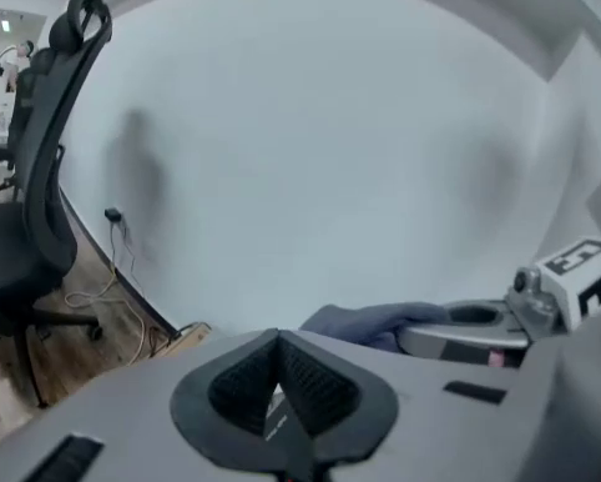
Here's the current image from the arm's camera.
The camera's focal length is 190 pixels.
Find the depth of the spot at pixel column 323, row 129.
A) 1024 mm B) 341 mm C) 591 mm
B)
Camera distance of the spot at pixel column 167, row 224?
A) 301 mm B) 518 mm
B)
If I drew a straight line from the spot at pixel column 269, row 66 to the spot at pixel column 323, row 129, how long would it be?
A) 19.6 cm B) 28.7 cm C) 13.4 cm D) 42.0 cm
A)
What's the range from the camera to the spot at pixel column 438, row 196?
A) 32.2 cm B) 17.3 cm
A)
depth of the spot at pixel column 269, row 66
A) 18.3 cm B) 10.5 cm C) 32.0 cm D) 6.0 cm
C)
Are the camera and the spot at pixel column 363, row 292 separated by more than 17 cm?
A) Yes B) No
A)
